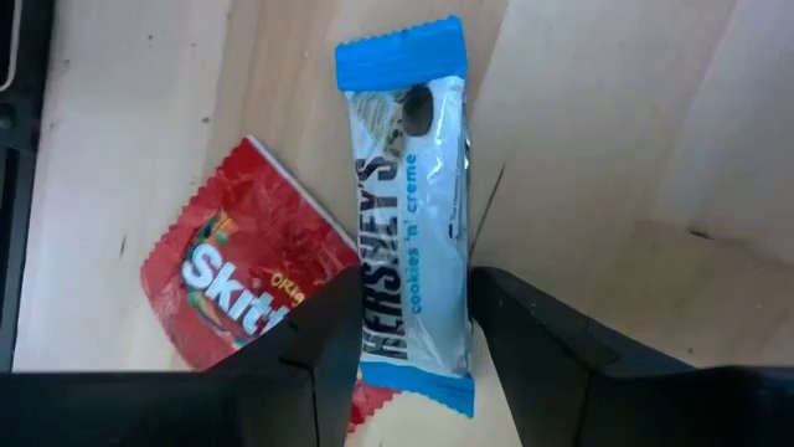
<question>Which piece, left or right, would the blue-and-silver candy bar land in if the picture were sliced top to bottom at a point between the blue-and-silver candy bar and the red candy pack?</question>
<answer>right</answer>
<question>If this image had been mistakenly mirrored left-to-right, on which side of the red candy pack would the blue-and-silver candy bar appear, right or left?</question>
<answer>left</answer>
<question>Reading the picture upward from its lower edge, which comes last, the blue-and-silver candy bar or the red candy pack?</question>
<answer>the blue-and-silver candy bar</answer>
